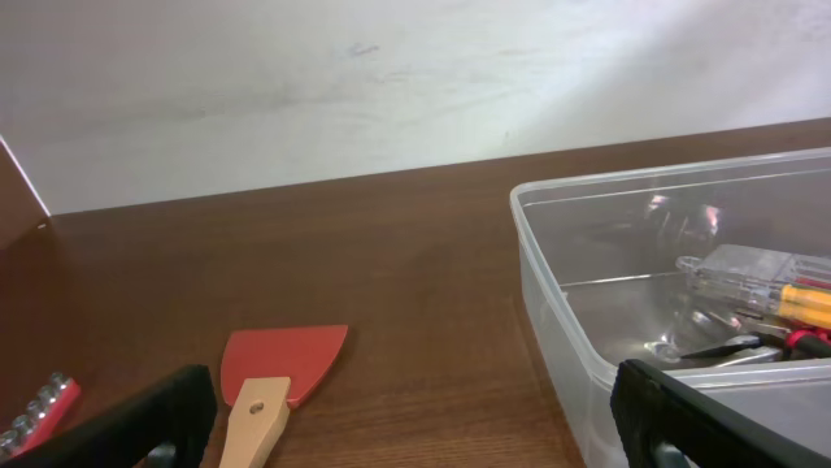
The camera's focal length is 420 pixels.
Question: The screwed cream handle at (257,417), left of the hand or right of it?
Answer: Hmm, left.

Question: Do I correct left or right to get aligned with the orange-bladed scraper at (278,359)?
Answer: Should be left.

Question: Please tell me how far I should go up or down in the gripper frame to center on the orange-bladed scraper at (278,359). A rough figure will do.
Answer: Move 6 in down.

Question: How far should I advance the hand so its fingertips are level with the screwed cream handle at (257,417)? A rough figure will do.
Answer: I'd say 5 in.

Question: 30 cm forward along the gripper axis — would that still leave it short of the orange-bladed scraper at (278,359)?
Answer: no

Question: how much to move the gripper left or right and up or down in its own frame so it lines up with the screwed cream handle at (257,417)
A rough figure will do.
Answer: The gripper should go 4 in left and 6 in down.

